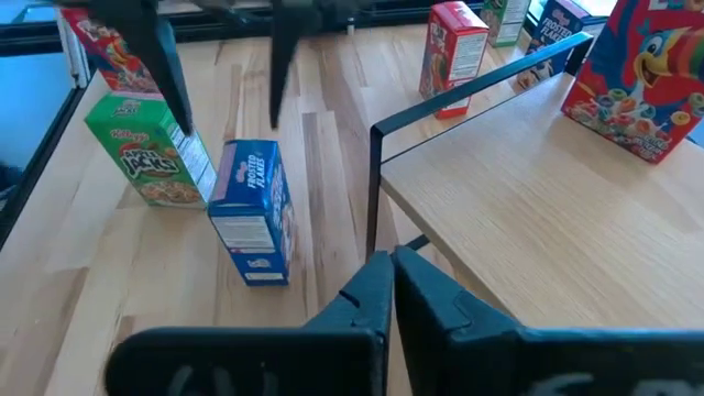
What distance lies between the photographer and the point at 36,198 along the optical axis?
1.312 feet

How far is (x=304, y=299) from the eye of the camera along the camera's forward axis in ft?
1.085

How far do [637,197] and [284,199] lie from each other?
0.257 meters

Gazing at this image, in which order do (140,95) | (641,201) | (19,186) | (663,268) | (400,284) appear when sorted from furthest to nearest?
(19,186), (140,95), (641,201), (663,268), (400,284)

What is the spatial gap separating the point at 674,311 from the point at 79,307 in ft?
1.439

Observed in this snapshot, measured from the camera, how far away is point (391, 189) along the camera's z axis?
225mm

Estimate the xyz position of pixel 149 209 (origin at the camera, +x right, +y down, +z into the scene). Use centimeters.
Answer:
(-23.0, 1.2, 39.3)

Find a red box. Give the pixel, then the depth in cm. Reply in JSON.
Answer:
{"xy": [644, 77], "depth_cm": 21.1}

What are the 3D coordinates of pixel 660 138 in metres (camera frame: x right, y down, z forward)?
(0.189, -0.038, 0.221)

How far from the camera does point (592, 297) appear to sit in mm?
178

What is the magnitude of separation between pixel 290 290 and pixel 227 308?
0.194 ft

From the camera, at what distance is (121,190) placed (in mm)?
408

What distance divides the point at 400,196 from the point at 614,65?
156mm

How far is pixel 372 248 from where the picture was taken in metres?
0.299

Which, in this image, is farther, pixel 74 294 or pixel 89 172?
pixel 89 172

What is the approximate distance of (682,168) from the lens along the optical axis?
229mm

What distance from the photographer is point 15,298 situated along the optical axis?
0.329 m

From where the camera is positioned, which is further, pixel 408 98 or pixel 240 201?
pixel 408 98

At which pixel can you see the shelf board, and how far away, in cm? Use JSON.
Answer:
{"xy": [517, 209], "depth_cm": 21.2}
